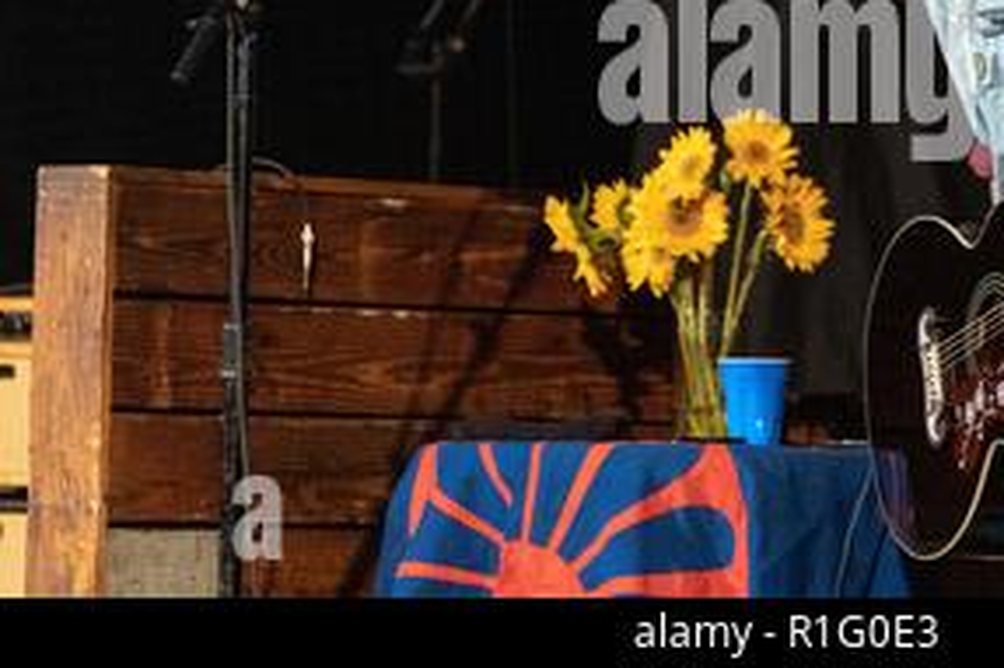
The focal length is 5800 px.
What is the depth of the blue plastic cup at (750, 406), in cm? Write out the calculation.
Edge pixels: (754, 356), (754, 445)
Physical size ≈ 16.6 cm
Size in pixels = 445 - 356 = 89 px
Distance = focal length × physical size / size in pixels = 5800 × 16.6 / 89 = 1081.8 cm
